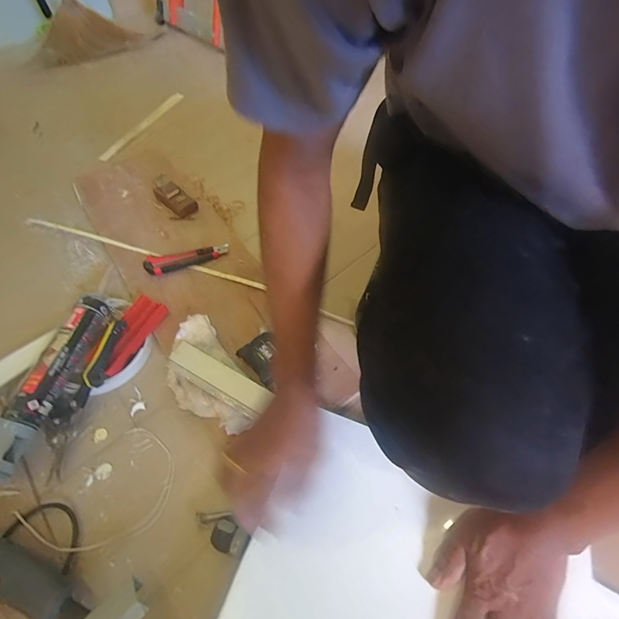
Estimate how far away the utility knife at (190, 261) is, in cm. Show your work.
Edge pixels: (142, 265), (227, 253)
Actual size parallel to the image plane ~ 16.6 cm
Size in the image = sqrt((227 - 142)**2 + (265 - 253)**2) = 86 px
Focal length ~ 360 px
Depth = focal length * actual size / size in the image = 360 * 16.6 / 86 = 69.5 cm
